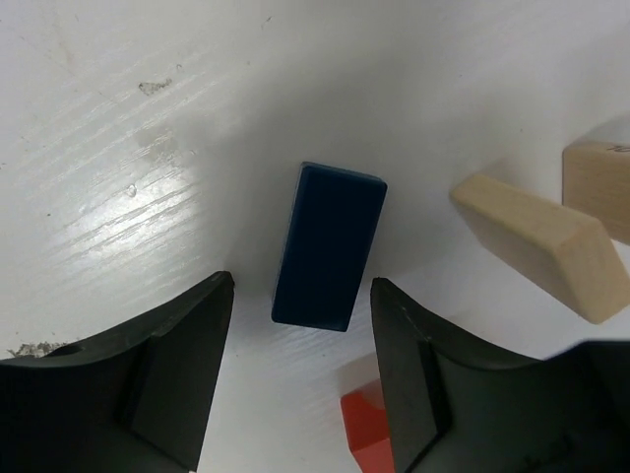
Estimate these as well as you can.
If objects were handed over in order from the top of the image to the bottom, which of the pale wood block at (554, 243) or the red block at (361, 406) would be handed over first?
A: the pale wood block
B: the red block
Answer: A: the pale wood block
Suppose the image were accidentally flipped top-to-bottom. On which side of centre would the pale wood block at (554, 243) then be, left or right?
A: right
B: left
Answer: A: right
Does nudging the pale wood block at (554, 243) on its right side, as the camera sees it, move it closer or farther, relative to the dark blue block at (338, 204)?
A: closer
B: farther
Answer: A: closer
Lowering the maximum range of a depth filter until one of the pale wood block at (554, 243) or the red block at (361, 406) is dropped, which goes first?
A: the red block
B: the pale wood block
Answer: A: the red block
